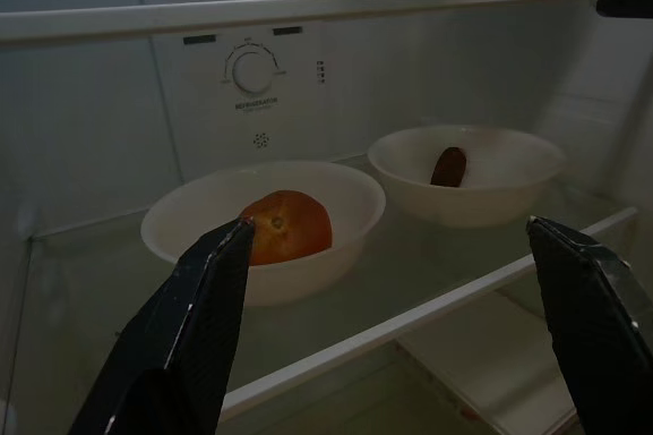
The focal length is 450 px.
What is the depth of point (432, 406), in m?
0.504
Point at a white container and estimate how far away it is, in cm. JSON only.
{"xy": [512, 164], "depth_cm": 41.5}
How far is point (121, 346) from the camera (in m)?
0.067
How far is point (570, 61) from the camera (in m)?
0.402
